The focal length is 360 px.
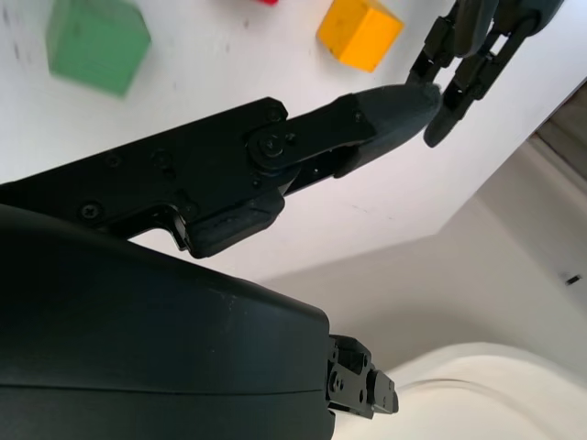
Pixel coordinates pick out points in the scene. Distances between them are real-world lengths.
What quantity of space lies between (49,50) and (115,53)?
0.04 m

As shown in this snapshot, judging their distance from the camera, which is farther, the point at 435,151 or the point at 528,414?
the point at 528,414

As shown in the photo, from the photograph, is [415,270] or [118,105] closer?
[118,105]

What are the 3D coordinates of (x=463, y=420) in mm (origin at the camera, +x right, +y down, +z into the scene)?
(446, 548, 981)

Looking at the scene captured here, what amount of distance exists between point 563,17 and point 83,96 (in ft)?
1.92

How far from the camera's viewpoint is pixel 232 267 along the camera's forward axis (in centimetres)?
63.6

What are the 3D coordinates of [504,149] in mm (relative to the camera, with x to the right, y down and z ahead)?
(426, -149, 748)

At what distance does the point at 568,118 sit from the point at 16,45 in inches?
117.69

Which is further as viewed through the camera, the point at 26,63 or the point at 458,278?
the point at 458,278

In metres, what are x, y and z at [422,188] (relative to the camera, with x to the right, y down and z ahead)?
(0.245, -0.066, 0.728)

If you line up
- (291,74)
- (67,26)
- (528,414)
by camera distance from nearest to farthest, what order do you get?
(67,26) < (291,74) < (528,414)

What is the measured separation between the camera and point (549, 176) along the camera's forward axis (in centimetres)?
242.8

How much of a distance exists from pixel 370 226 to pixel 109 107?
573 millimetres

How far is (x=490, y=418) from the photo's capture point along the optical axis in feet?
3.33

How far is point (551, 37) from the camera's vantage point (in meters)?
0.50

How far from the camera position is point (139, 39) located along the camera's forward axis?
23.0 centimetres

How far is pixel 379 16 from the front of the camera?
11.42 inches

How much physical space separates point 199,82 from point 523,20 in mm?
271

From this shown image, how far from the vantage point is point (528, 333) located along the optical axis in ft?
4.44

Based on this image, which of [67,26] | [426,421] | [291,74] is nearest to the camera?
[67,26]

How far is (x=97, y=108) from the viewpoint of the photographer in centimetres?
30.6

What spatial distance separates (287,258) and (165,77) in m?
0.47

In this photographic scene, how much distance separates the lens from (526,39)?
48.4cm
